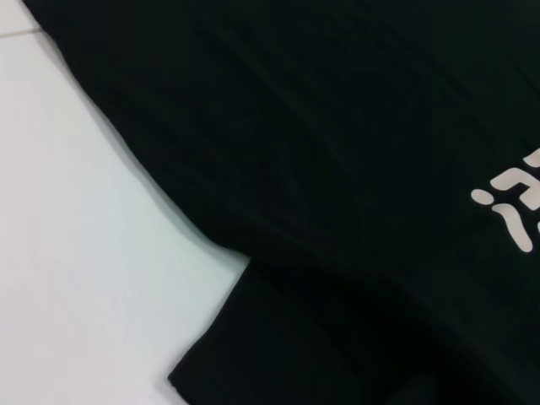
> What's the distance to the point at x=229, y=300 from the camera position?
0.239 metres
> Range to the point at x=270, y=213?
0.275 metres
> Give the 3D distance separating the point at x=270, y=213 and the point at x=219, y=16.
0.184 metres
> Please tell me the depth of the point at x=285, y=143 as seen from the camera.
0.314 metres
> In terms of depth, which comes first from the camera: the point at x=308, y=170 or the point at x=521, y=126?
the point at x=308, y=170
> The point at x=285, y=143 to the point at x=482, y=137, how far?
0.146 metres
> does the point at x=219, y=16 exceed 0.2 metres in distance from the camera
yep
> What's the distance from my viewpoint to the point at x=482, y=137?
0.360 metres
